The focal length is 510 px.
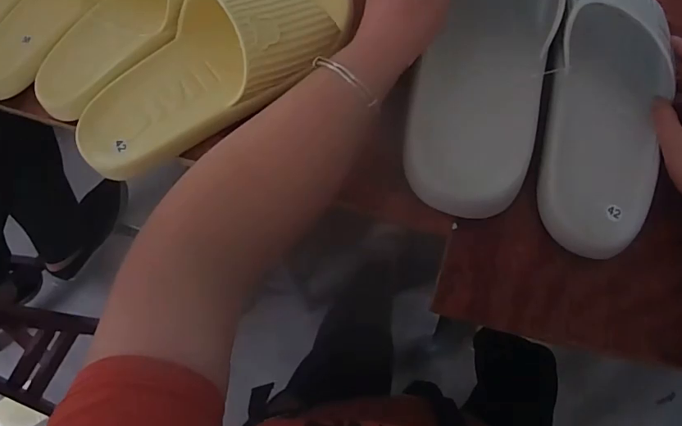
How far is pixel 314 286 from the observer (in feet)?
3.06

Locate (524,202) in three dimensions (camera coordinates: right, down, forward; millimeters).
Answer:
(126, -5, 329)

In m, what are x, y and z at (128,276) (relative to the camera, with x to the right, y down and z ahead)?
(-0.112, 0.036, 0.252)

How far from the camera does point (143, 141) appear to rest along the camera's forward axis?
33.9 centimetres

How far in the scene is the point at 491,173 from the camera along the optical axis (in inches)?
12.50

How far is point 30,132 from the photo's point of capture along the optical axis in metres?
0.71

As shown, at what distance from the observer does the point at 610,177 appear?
31.7cm

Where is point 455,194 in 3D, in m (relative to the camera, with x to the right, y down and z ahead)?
(0.074, -0.011, 0.318)

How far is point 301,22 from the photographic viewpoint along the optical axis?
335 mm

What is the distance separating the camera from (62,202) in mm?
834

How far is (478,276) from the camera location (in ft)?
1.05

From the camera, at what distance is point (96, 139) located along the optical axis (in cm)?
33.1
